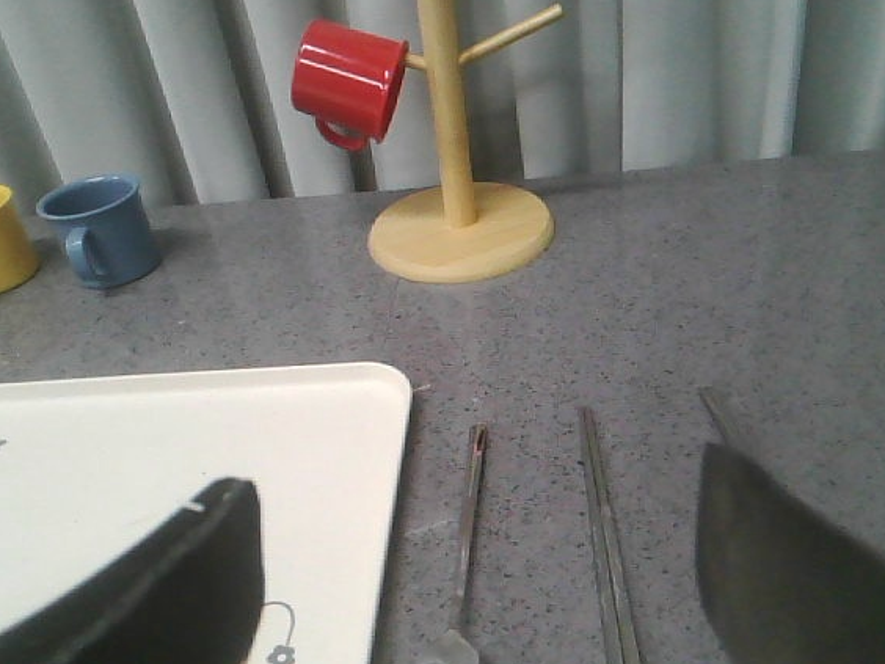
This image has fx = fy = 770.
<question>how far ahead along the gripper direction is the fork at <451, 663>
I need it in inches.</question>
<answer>About 6.0 in.</answer>
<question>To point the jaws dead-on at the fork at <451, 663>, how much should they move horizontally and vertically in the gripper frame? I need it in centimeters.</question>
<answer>Move 1.2 cm to the left and 17.7 cm down.</answer>
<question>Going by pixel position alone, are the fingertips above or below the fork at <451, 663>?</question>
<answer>The fingertips appear above the fork at <451, 663> in the image.</answer>
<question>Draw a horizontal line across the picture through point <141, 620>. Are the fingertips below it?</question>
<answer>No.</answer>
